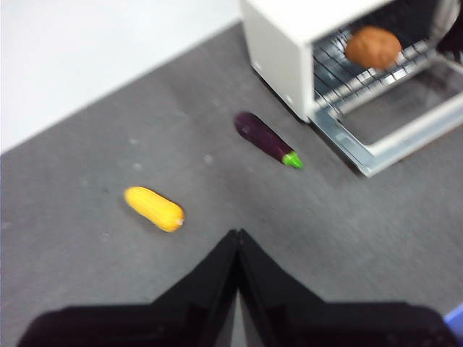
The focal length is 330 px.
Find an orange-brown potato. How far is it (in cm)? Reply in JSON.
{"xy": [373, 48], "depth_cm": 52.6}
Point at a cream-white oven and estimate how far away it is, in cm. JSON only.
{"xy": [278, 43], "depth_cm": 50.7}
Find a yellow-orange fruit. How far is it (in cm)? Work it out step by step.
Pixel: (153, 209)
Edges: (146, 218), (161, 196)
Size in pixels = sqrt((161 - 146)**2 + (218 - 196)**2) = 27 px
Physical size ~ 4.5 cm
Depth = focal length * physical size / size in pixels = 330 * 4.5 / 27 = 55.0 cm
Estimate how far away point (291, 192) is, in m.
0.555
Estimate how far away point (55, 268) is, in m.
0.585
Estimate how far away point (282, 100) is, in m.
0.629
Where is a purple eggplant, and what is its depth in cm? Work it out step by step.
Pixel: (267, 137)
Edges: (262, 151), (275, 132)
Size in pixels = sqrt((275 - 262)**2 + (151 - 132)**2) = 23 px
Physical size ~ 4.1 cm
Depth = focal length * physical size / size in pixels = 330 * 4.1 / 23 = 58.8 cm
